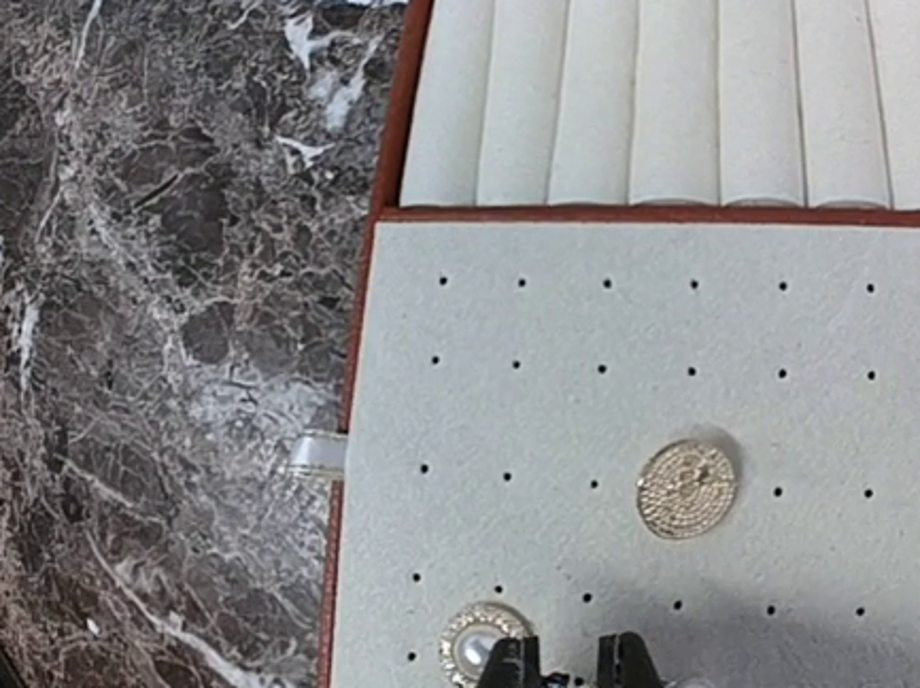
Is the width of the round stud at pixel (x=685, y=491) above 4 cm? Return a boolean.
False
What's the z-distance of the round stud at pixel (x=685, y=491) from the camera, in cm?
About 10.6 cm
